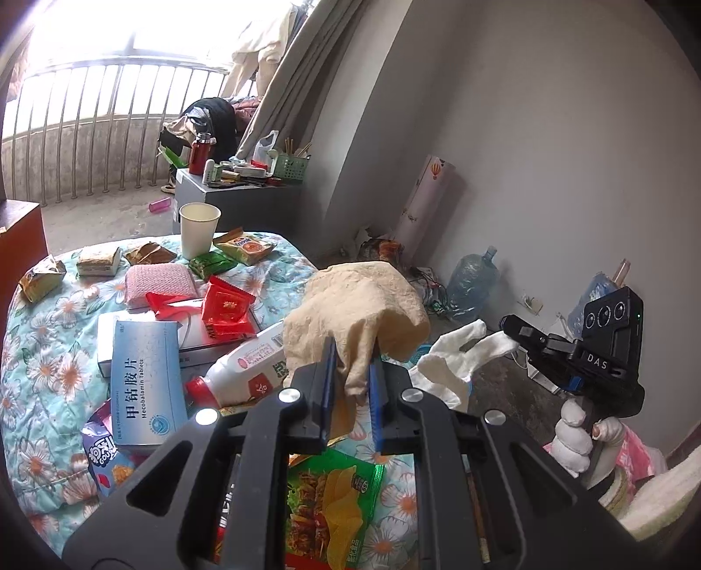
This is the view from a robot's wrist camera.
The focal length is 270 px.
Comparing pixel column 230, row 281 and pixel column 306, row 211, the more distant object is pixel column 306, row 211.
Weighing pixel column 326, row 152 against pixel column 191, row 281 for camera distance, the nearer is pixel column 191, row 281.
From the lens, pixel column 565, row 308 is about 1.31 metres away.
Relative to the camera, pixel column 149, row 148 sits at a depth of 1.50 metres.
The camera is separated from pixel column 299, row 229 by 1.56 metres.
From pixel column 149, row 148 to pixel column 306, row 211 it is 1.51 metres.
